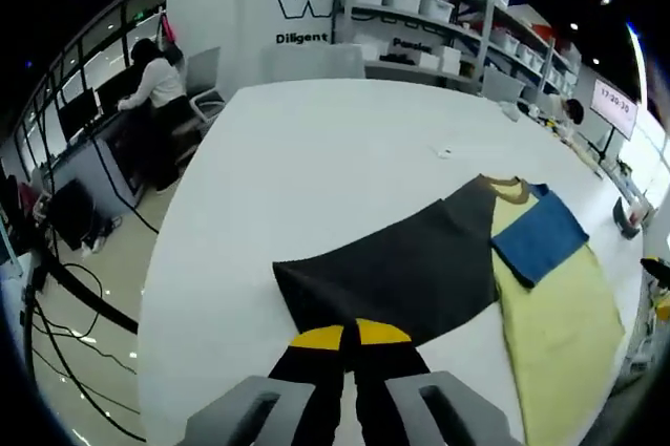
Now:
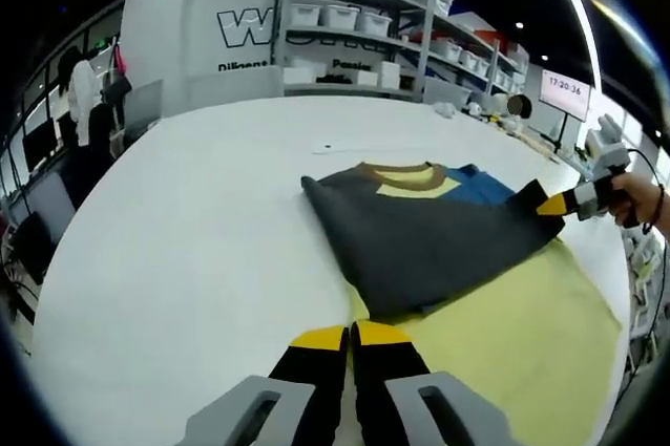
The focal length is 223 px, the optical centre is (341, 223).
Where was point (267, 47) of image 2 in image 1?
[327, 21]
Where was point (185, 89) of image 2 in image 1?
[241, 57]
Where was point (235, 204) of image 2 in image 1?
[404, 200]
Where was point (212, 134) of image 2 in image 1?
[326, 116]
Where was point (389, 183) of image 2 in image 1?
[499, 195]
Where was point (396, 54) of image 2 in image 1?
[455, 38]
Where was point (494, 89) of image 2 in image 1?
[546, 86]
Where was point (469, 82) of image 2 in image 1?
[523, 75]
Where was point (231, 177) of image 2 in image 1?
[384, 172]
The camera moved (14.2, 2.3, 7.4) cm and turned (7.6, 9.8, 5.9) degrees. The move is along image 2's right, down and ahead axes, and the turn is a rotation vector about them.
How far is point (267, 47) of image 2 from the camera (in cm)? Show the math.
Same point in image 1: (327, 21)
Lens distortion: too large to triangulate
Depth by eye ≈ 170.4 cm
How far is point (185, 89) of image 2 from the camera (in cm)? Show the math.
Same point in image 1: (241, 57)
Lens distortion: too large to triangulate
Depth by eye ≈ 152.3 cm
